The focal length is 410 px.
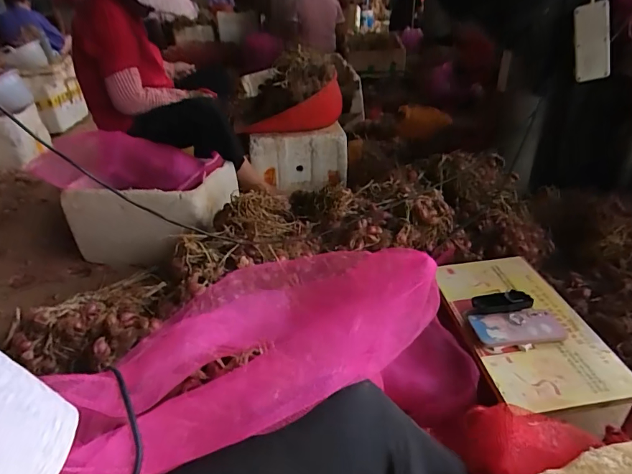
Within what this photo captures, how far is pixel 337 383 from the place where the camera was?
0.358 metres

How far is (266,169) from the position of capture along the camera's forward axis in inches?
61.68

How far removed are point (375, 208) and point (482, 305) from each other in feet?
1.215

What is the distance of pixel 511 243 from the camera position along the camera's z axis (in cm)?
106.5

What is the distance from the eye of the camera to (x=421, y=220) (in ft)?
3.415

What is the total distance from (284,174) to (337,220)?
568 mm

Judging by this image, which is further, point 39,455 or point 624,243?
point 624,243

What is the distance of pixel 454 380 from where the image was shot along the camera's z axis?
75.9 cm

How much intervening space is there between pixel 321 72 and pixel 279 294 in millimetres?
1030

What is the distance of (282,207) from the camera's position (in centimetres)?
115.0

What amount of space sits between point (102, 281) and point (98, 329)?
1.265 feet

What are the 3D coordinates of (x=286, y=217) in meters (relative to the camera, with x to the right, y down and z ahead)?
(-0.079, -0.054, 1.126)

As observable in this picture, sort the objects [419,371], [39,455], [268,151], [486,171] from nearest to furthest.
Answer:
[39,455] < [419,371] < [486,171] < [268,151]

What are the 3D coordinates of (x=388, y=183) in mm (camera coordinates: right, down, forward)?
(219, -161, 1248)

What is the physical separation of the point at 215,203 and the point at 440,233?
2.172 ft

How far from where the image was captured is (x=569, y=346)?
0.754 meters

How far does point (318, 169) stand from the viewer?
1563 mm

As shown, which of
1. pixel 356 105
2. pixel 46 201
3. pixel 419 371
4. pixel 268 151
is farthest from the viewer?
pixel 46 201

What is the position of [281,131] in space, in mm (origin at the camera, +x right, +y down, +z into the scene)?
(-123, -379, 1495)

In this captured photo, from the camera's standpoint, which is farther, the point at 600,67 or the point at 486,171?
the point at 486,171

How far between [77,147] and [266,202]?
0.731 m

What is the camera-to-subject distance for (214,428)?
1.111ft
